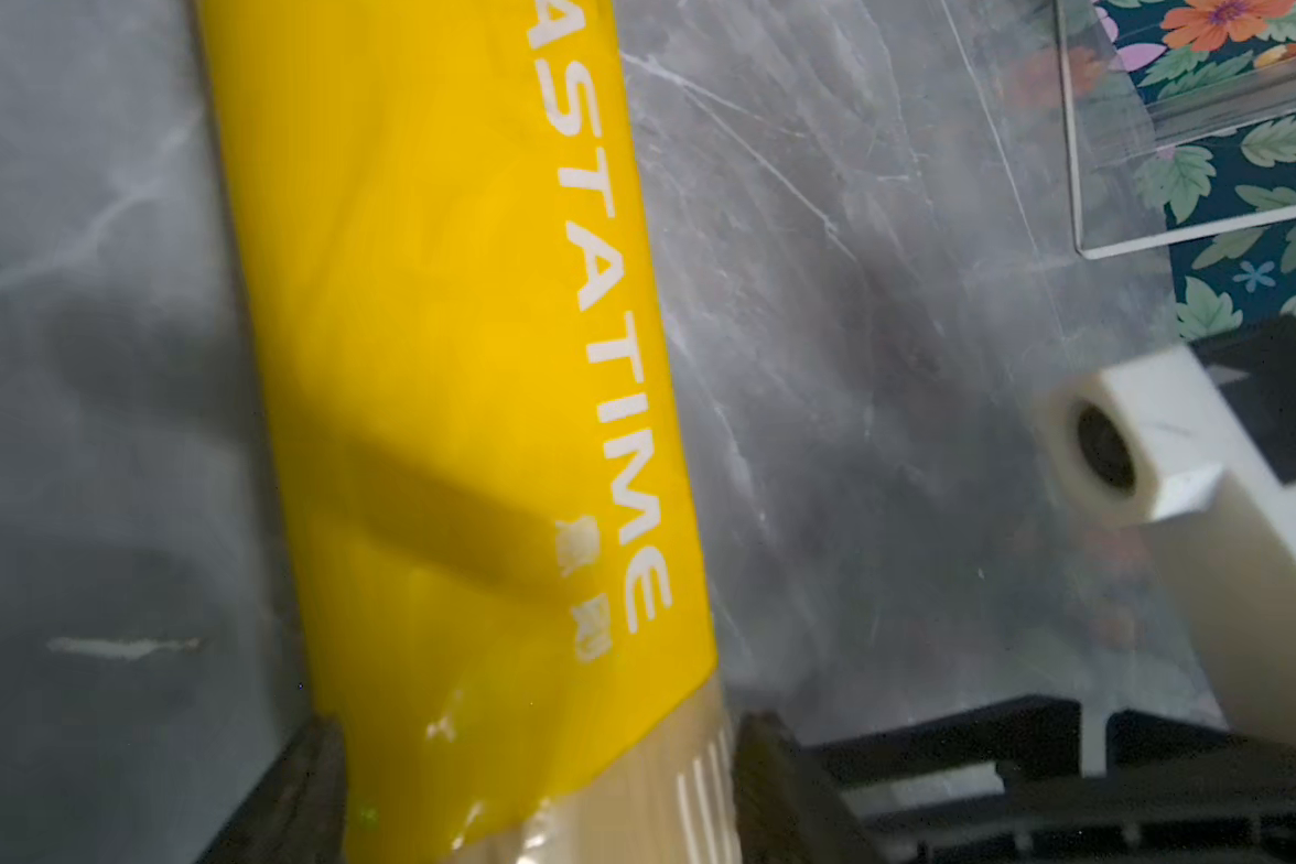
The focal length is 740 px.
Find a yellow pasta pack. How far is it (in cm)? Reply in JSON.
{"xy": [410, 41], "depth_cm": 11.7}
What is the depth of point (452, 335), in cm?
11.4
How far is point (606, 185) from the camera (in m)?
0.138
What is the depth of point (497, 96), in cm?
12.5
